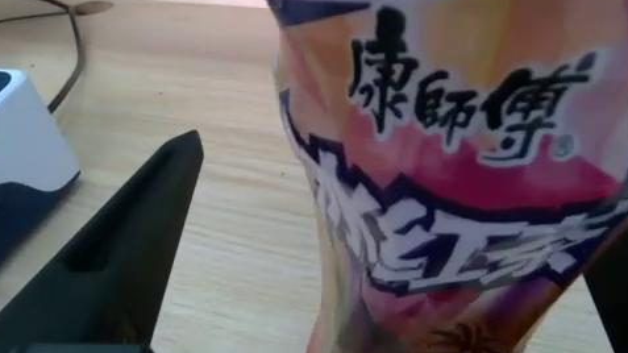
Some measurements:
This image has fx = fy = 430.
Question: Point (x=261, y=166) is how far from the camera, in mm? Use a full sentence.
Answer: In camera coordinates, point (x=261, y=166) has a depth of 284 millimeters.

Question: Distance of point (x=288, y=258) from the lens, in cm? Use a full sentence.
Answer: The distance from the camera to point (x=288, y=258) is 22.4 centimeters.

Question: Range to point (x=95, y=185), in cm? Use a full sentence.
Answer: The camera is separated from point (x=95, y=185) by 26.7 centimeters.

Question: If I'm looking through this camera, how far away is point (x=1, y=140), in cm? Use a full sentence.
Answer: The z-distance from the camera to point (x=1, y=140) is 20.6 centimeters.

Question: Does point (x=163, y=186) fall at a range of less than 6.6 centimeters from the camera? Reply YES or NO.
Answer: NO.

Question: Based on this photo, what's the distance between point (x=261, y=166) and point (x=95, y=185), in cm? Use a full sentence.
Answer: Point (x=261, y=166) and point (x=95, y=185) are 9.8 centimeters apart.

